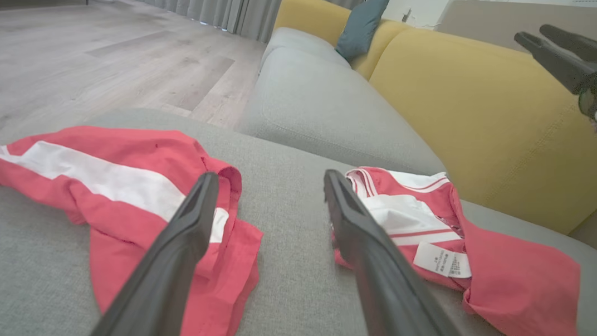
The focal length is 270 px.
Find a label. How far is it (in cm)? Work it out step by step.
Location: (438, 259)
Edges: (416, 253), (470, 269)
Span in pixels = √((470 − 416)² + (269 − 253)²) = 56 px
Physical span ≈ 5.8 cm
Depth = focal length × physical span / span in pixels = 270 × 5.8 / 56 = 28.0 cm
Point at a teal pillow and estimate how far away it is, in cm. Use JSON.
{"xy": [364, 19], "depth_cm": 175.3}
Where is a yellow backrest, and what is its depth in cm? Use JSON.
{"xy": [488, 108], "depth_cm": 71.4}
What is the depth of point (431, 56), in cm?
105.1
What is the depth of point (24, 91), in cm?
102.9
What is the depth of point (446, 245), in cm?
28.6
